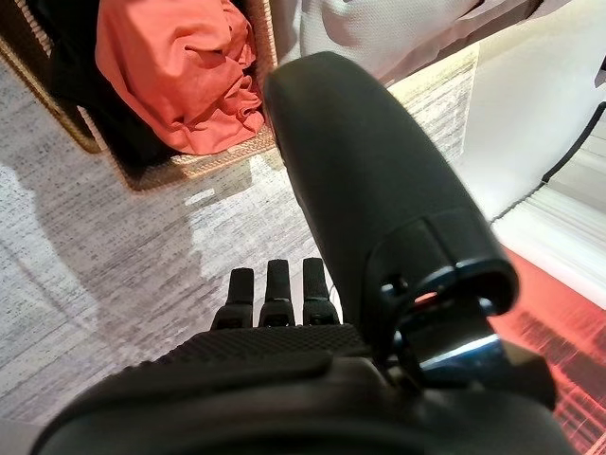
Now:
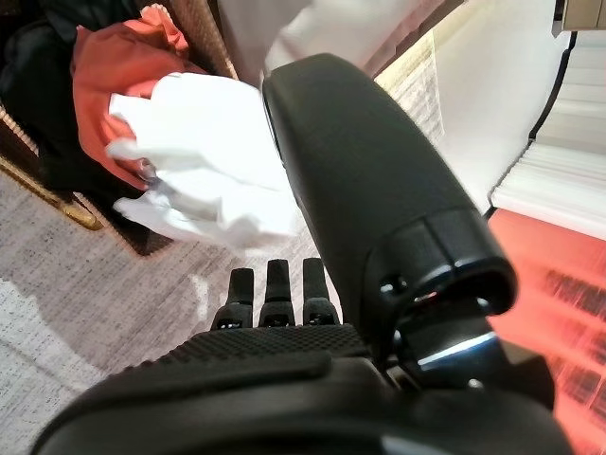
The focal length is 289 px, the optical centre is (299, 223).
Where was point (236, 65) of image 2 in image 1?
[274, 20]
